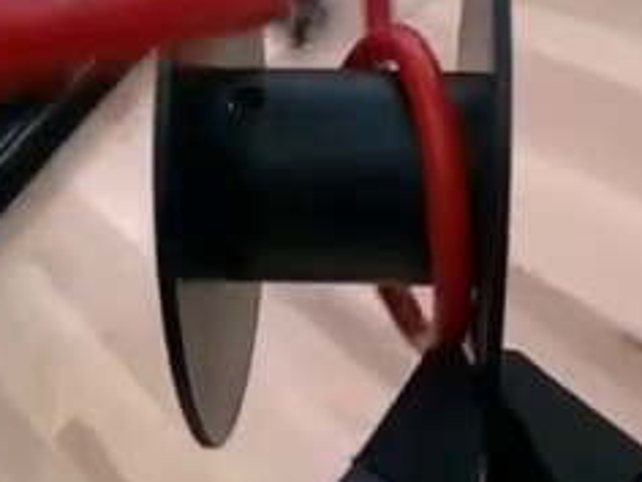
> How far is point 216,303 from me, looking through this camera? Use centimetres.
Approximately 12.7 cm.
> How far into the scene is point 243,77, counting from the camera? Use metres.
The depth is 0.120 m.
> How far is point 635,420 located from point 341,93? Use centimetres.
Roughly 19.9 cm.
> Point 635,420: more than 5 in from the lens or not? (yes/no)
Yes
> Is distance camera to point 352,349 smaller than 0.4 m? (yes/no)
Yes
